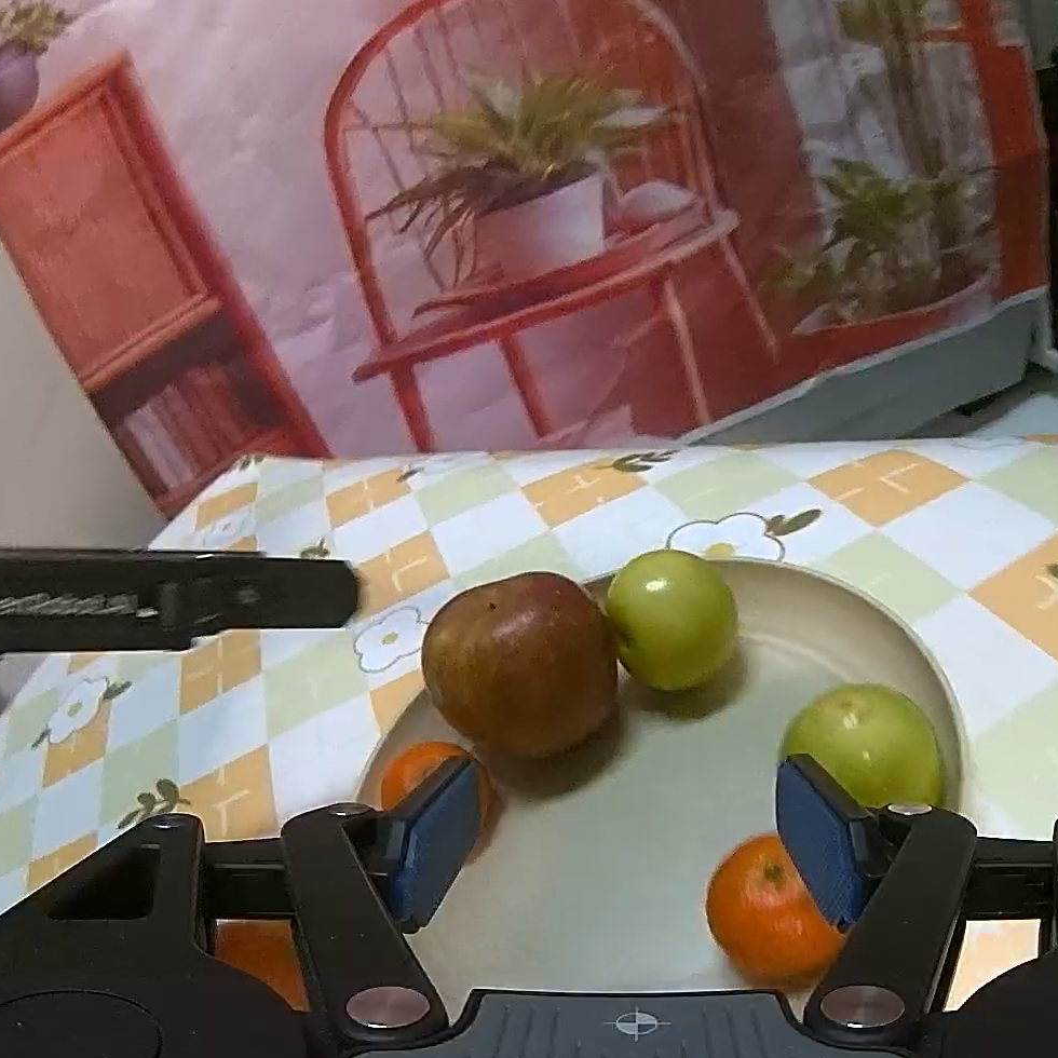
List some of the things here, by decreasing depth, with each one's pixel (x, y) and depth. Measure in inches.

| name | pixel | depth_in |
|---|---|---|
| green apple | [672, 616] | 10.3 |
| red apple | [523, 665] | 9.8 |
| round beige plate | [594, 869] | 9.4 |
| green apple | [875, 741] | 7.6 |

